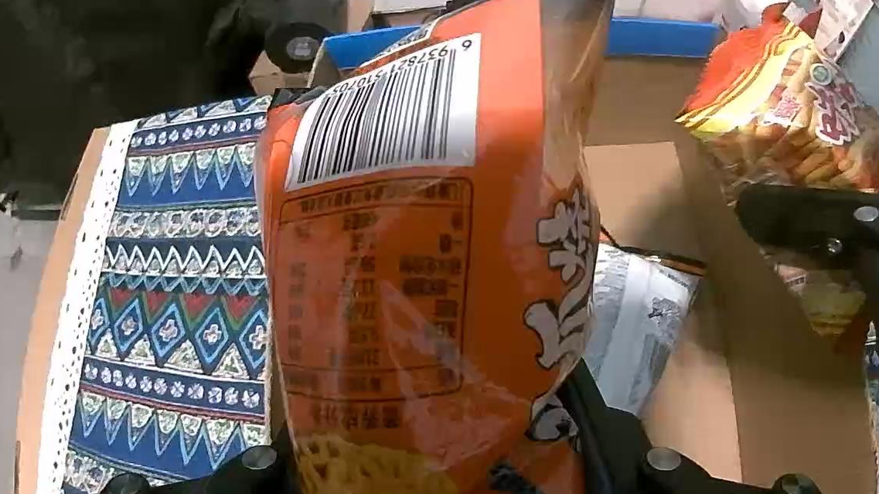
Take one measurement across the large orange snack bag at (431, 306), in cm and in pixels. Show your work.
True size: about 5.1 cm
Endpoints: (269, 305), (589, 307)
Apparent size = sqrt((589 - 269)^2 + (307 - 305)^2) = 320 px
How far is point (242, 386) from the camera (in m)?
0.272
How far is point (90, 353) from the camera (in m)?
0.272
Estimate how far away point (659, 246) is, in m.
0.282
